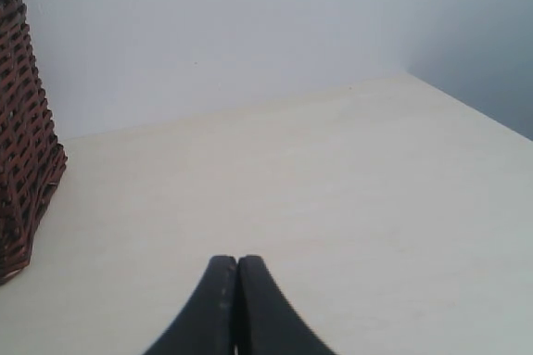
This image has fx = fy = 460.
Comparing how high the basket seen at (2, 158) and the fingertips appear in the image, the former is higher.
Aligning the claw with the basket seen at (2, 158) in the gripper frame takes 19cm left and 6cm down.
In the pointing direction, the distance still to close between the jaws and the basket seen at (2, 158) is 26cm.
